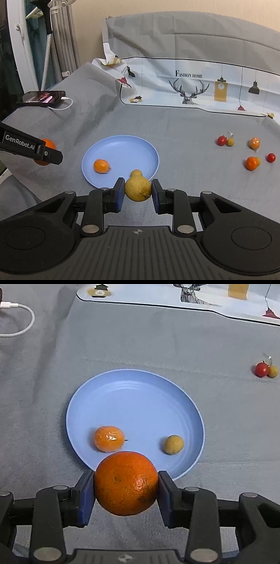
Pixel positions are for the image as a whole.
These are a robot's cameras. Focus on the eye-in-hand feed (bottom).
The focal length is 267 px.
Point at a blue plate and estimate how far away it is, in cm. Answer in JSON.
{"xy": [131, 395], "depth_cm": 42.0}
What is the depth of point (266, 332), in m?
0.606
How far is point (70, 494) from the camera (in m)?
0.105
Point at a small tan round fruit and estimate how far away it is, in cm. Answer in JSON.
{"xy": [173, 444], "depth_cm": 36.4}
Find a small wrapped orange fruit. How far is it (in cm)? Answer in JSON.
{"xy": [109, 439], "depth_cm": 34.2}
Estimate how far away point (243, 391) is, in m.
0.479
